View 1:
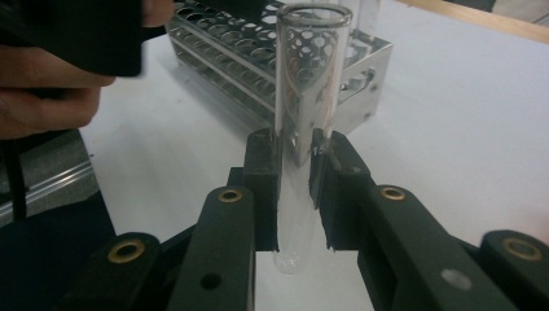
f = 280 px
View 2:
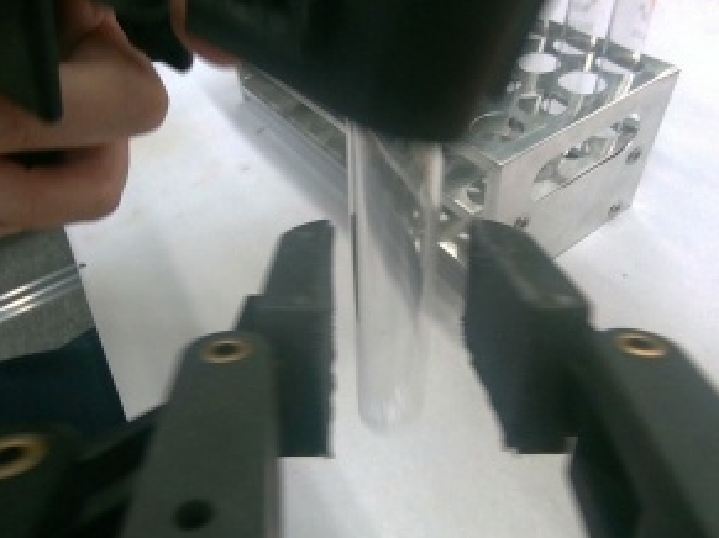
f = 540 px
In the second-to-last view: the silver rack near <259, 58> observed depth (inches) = 8.9
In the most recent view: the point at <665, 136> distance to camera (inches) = 11.9
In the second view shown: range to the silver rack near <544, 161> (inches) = 7.8
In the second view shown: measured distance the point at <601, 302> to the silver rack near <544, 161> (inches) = 2.8
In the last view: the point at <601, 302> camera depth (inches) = 9.0
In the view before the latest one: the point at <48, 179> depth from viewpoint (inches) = 47.2
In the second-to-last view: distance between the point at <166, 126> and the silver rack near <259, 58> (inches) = 5.1
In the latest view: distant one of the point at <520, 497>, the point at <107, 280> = point at <107, 280>
